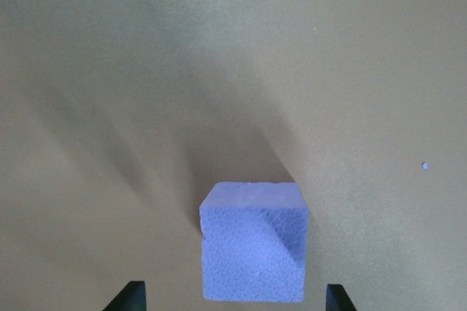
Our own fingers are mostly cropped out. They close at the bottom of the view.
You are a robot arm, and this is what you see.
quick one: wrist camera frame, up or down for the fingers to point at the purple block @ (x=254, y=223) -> Up
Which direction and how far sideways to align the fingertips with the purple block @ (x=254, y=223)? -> 1.0 centimeters to the right
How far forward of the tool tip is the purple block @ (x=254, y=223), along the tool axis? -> 0.8 centimeters
